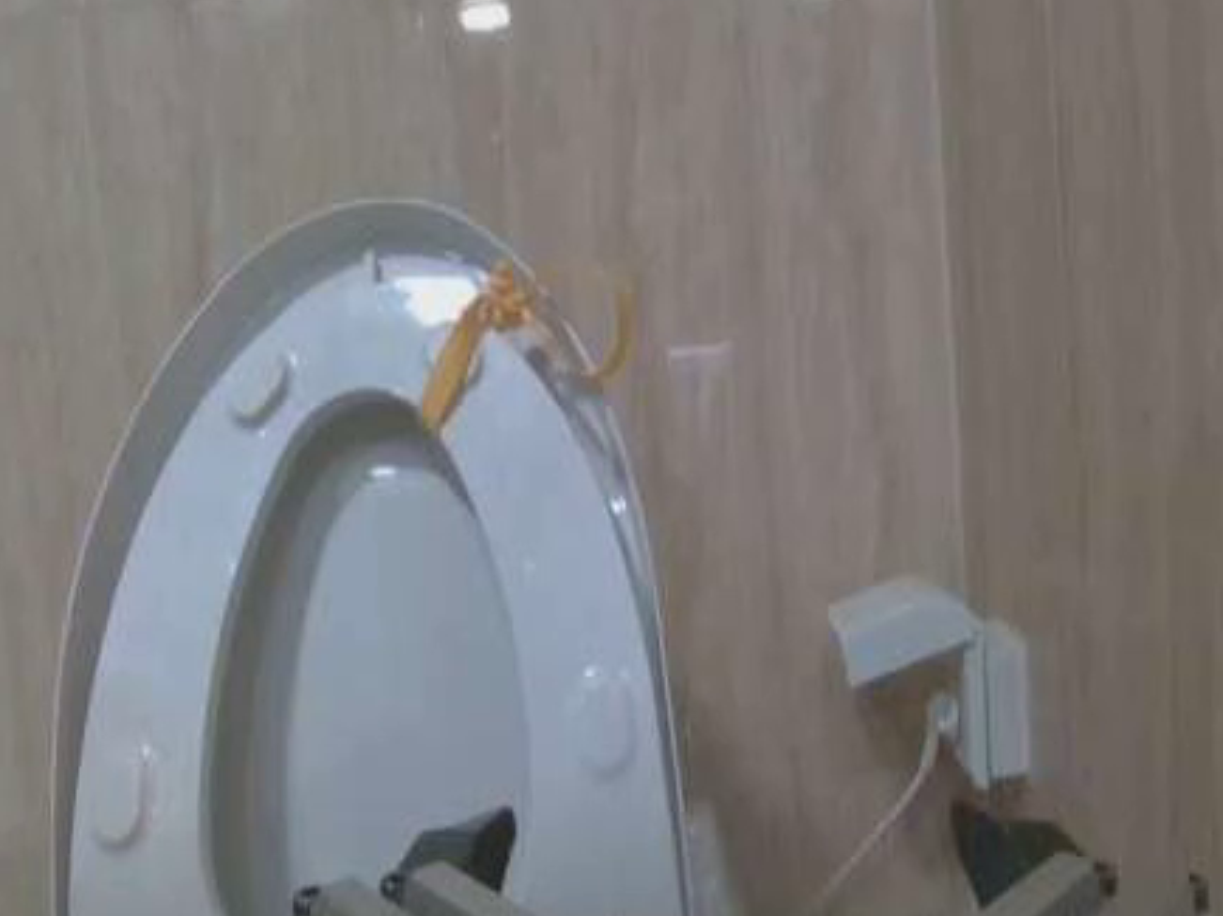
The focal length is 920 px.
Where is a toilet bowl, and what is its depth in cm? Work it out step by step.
Pixel: (359, 627)
Endpoints: (57, 722), (665, 690)
Span in the image = √((665 - 57)² + (722 - 690)²) = 609 px
Physical span ≈ 36.4 cm
Depth = focal length · physical span / span in the image = 920 · 36.4 / 609 = 55.0 cm
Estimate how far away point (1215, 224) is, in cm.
46.2
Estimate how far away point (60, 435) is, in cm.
86.3
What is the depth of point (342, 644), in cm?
60.5
